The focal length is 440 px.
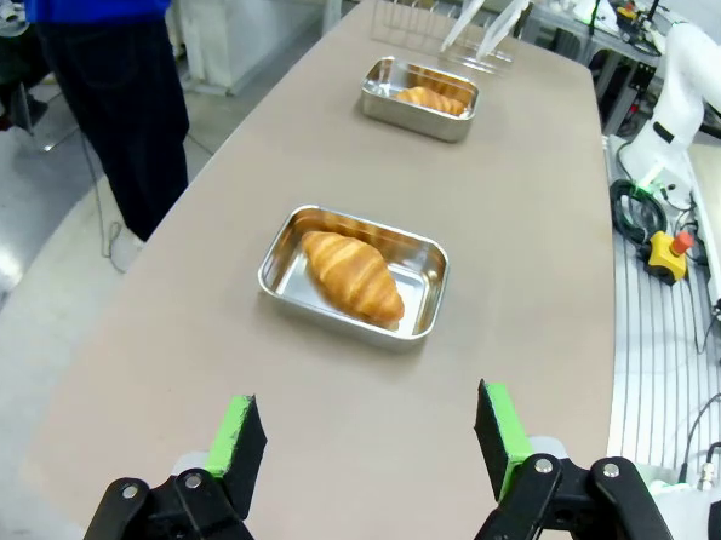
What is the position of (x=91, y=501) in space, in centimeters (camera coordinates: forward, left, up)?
(33.2, 26.5, -22.8)

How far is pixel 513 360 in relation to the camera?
18.50 inches

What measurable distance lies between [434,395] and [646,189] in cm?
76.7

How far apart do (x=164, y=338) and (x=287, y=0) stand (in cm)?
241.6

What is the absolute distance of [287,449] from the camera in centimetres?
39.3

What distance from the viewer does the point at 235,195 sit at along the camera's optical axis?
565mm

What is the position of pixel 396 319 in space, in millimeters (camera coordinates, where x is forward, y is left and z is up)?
(465, -39, -52)

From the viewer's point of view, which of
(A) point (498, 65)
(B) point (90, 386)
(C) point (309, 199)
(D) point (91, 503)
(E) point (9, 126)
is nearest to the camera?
(D) point (91, 503)

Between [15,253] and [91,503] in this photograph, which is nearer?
[91,503]

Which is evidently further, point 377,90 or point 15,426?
point 15,426

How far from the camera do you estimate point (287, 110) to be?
679 millimetres

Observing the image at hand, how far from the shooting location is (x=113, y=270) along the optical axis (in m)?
1.504

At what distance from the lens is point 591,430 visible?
42.6 centimetres

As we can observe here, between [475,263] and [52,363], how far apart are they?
1.486m

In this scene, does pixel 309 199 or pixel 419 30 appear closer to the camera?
pixel 309 199

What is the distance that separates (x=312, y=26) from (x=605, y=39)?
1.917 meters

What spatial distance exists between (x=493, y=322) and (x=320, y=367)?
0.206 m

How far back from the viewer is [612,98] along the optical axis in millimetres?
1886

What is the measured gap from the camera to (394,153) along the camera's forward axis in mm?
642

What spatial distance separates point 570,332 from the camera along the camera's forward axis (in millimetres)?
496

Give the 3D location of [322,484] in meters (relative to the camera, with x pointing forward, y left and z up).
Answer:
(0.377, 0.035, -0.201)

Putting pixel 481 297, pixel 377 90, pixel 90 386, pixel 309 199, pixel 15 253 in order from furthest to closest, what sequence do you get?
pixel 15 253 → pixel 377 90 → pixel 309 199 → pixel 481 297 → pixel 90 386

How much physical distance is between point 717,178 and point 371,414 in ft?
3.233
